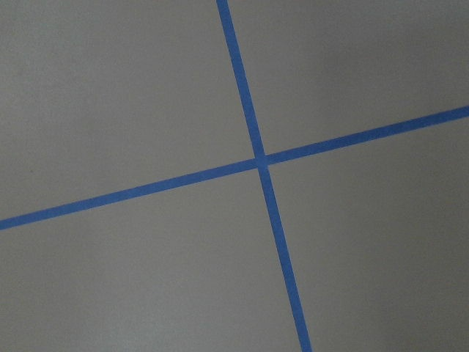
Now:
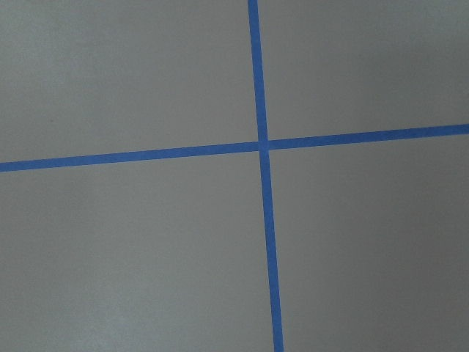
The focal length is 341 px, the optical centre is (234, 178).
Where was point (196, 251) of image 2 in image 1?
[209, 285]
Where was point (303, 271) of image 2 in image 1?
[325, 288]
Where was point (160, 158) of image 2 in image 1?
[154, 193]
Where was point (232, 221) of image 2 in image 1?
[241, 246]
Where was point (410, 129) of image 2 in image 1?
[415, 118]
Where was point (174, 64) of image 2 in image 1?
[151, 90]
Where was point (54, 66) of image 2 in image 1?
[24, 113]
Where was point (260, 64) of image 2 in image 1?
[243, 75]
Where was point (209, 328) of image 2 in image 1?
out of view
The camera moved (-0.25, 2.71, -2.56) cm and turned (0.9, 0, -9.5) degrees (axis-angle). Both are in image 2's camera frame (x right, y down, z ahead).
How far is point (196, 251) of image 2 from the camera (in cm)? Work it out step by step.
Match in image 1: (209, 285)
Lens distortion: small
Corrected for the turn = (209, 285) rotated by (-0.9, 0, 9.5) degrees = (191, 285)
Disparity in y = 285 - 251 = 34 px
Pixels from centre = 285 - 178 = 107 px
Depth = (focal length * move down - pixels from centre * move ahead) / disparity = (341 * 2.71 - 107 * (-2.56)) / 34 = (924.11 - (-273.92)) / 34 = 1198.03 / 34 = 35.2 cm
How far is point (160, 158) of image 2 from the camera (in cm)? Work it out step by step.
Match in image 1: (154, 193)
Lens distortion: small
Corrected for the turn = (154, 193) rotated by (-0.9, 0, 9.5) degrees = (152, 185)
Disparity in y = 185 - 158 = 27 px
Pixels from centre = 185 - 178 = 7 px
Depth = (focal length * move down - pixels from centre * move ahead) / disparity = (341 * 2.71 - 7 * (-2.56)) / 27 = (924.11 - (-17.92)) / 27 = 942.03 / 27 = 34.9 cm
